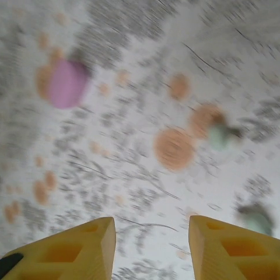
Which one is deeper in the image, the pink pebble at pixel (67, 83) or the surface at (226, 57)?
The pink pebble at pixel (67, 83), I'd say.
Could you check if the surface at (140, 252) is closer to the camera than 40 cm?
Yes.
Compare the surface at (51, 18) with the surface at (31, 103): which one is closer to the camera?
The surface at (51, 18) is closer to the camera.
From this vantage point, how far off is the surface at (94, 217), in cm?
The depth is 29.2 cm.
